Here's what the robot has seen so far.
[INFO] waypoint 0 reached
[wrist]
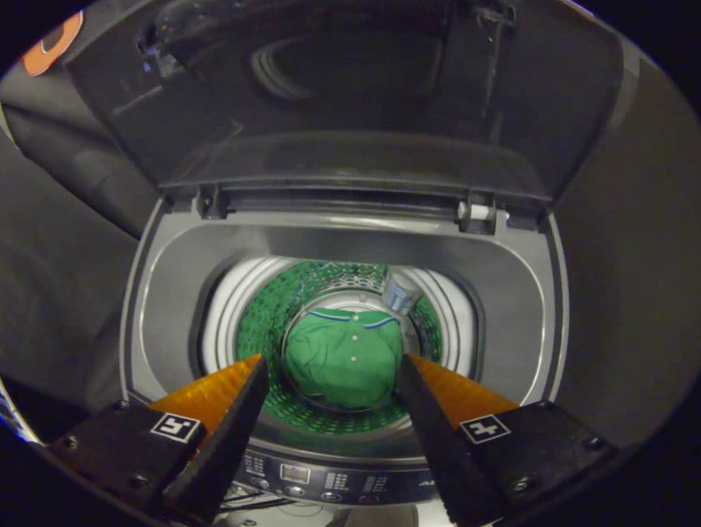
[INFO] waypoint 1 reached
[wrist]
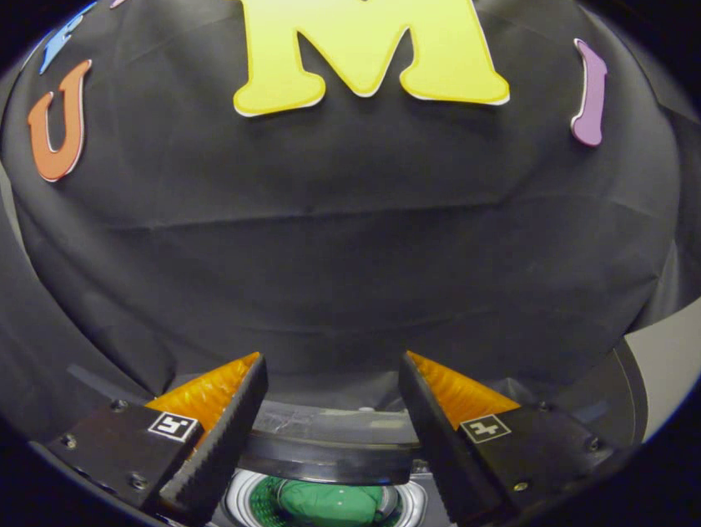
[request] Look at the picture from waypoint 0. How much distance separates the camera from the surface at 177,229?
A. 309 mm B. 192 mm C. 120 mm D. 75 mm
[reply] B
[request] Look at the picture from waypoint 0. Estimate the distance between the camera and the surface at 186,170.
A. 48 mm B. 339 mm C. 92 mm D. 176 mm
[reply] D
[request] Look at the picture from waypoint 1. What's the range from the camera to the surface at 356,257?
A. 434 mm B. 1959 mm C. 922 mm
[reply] A
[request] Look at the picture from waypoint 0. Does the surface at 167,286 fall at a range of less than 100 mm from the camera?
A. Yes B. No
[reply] B
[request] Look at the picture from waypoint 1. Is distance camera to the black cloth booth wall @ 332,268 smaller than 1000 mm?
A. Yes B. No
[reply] A
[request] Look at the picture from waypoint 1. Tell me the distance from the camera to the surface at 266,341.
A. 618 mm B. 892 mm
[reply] A
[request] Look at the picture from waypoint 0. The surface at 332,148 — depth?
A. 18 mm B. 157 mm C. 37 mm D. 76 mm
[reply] B
